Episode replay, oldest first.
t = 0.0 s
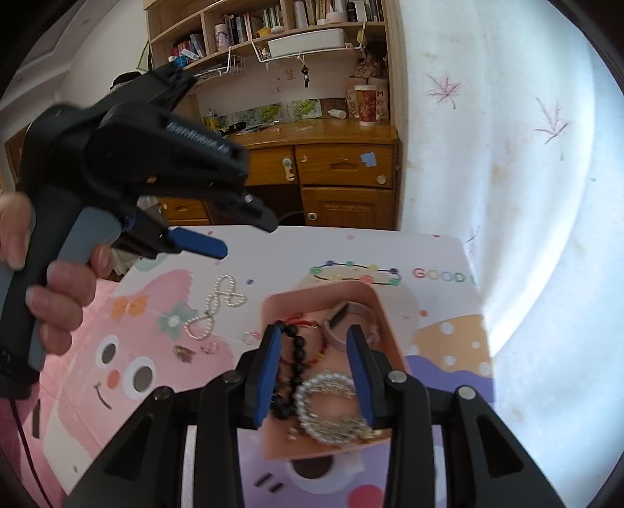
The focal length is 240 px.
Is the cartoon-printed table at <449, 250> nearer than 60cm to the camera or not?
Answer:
Yes
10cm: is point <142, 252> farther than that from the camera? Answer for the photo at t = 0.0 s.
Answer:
Yes
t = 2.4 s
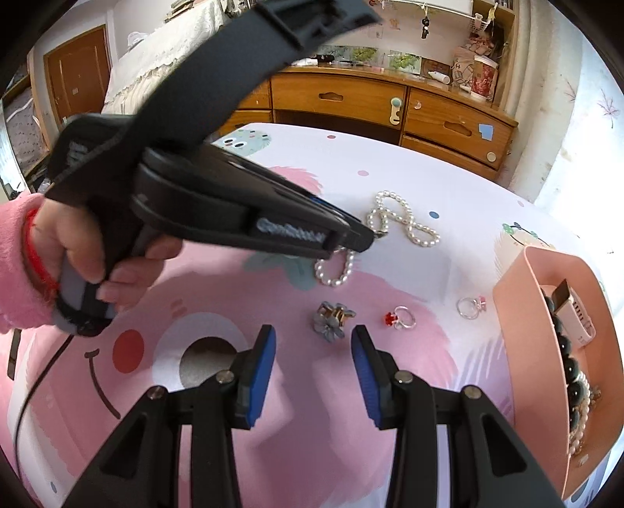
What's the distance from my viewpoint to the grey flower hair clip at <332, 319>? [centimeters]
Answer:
13.0cm
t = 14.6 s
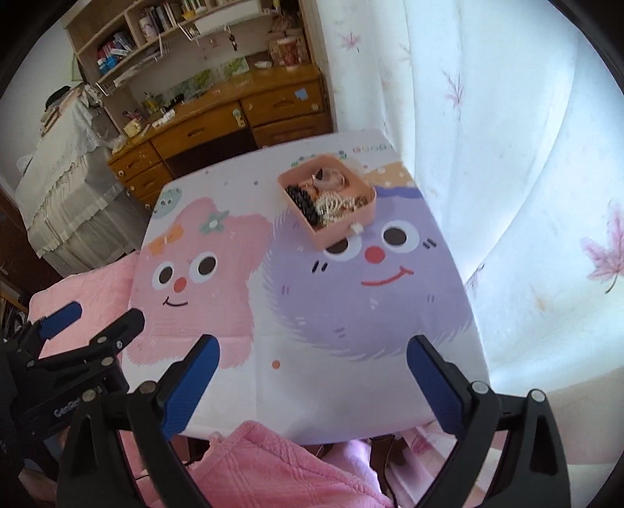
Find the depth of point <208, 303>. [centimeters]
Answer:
38.6cm
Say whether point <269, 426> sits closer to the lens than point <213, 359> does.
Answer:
No
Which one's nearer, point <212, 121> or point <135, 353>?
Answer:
Point <135, 353>
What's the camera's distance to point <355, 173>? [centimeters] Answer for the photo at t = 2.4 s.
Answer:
24.1cm
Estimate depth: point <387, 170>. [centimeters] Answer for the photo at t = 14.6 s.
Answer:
46.2cm
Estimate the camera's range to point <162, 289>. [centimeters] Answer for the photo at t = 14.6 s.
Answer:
42.1cm
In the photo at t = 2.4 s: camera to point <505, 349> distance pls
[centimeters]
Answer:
11.9cm
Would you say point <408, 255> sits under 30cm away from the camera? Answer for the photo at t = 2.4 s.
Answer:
Yes
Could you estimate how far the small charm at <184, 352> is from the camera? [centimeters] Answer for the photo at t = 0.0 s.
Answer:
26.9cm
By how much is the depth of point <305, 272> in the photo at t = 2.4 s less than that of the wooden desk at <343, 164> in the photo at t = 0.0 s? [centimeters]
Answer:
57.2cm
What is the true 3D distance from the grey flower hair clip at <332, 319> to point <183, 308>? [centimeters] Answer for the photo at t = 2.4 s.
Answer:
10.1cm
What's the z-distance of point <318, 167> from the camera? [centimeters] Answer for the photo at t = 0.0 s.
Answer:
76.6cm
